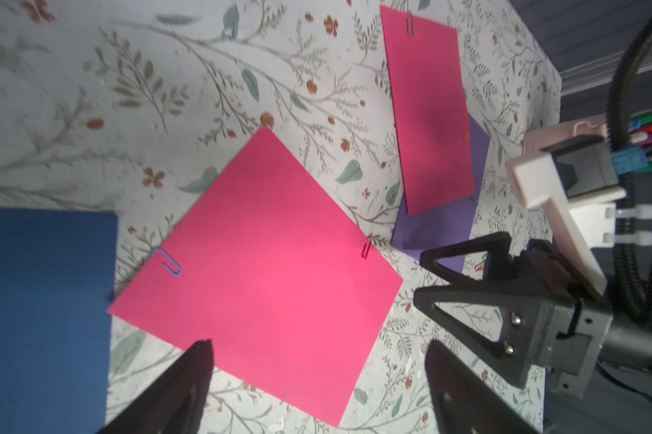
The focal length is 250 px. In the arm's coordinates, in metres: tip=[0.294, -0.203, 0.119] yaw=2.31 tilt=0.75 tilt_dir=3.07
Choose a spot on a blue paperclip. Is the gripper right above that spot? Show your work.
Blue paperclip: at (168, 262)
Going straight down, the gripper lands at: (236, 288)
Offset right in the image ≈ -0.043 m
Offset up in the image ≈ 0.021 m
Image right, in the arm's axes = (cos(yaw), sin(yaw)) = (cos(2.31), sin(2.31)) = (-0.674, 0.739)
Image up, in the arm's axes = (-sin(yaw), cos(yaw)) = (-0.739, -0.674)
Move = offset right · image right + offset up · image up = -0.043 · (-0.674, 0.739) + 0.021 · (-0.739, -0.674) = (0.013, -0.046) m
New position = tip + move = (0.294, -0.203) + (0.013, -0.046) = (0.307, -0.249) m
Length of the move = √(0.013² + (-0.046)²) = 0.048 m
Lined up (within 0.02 m)? 0.048 ≥ 0.02, so no
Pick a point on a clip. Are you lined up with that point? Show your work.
Clip: at (409, 25)
Going straight down, the gripper lands at: (236, 288)
Offset right in the image ≈ 0.192 m
Offset up in the image ≈ 0.252 m
Image right, in the arm's axes = (cos(yaw), sin(yaw)) = (cos(2.31), sin(2.31)) = (-0.674, 0.739)
Image up, in the arm's axes = (-sin(yaw), cos(yaw)) = (-0.739, -0.674)
Move = offset right · image right + offset up · image up = 0.192 · (-0.674, 0.739) + 0.252 · (-0.739, -0.674) = (-0.316, -0.028) m
New position = tip + move = (0.294, -0.203) + (-0.316, -0.028) = (-0.022, -0.231) m
Length of the move = √((-0.316)² + (-0.028)²) = 0.317 m
Lined up (within 0.02 m)? 0.317 ≥ 0.02, so no
